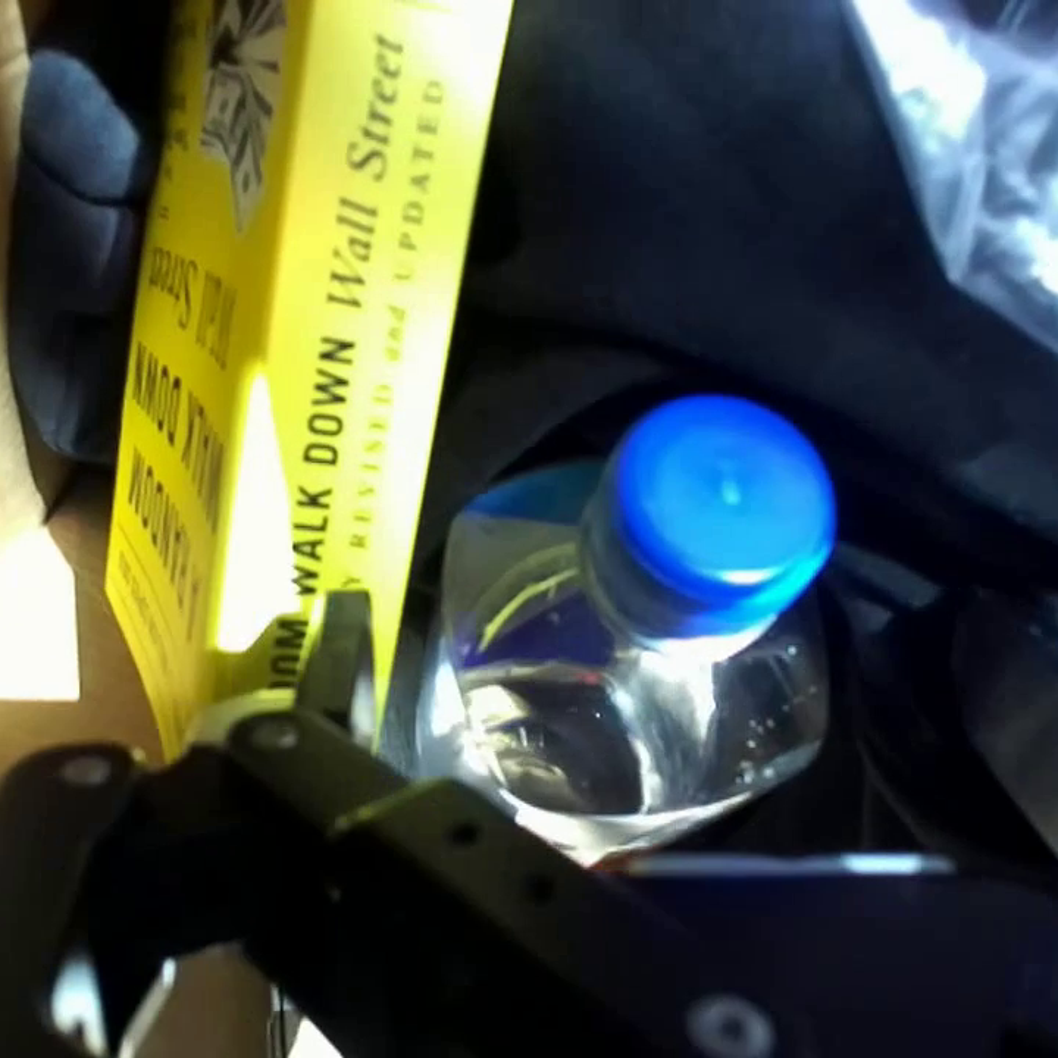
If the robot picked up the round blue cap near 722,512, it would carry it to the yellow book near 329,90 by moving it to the left in the frame.
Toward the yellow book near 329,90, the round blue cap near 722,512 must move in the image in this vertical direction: up.
